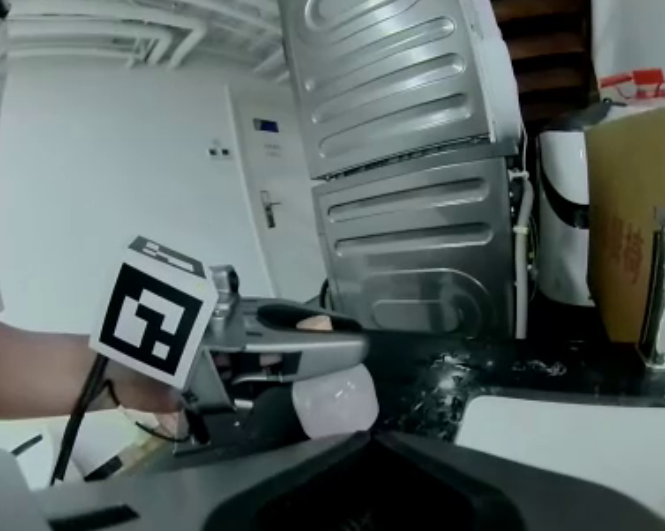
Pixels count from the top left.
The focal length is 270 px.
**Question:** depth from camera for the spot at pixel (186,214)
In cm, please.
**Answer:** roughly 186.6 centimetres

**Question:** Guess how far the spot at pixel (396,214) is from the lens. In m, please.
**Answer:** roughly 0.618 metres

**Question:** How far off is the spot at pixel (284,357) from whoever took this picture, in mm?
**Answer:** roughly 174 millimetres

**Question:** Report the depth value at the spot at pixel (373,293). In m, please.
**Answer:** roughly 0.716 metres

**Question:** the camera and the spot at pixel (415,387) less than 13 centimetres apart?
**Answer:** no

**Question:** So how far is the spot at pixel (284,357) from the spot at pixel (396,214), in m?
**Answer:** roughly 0.513 metres

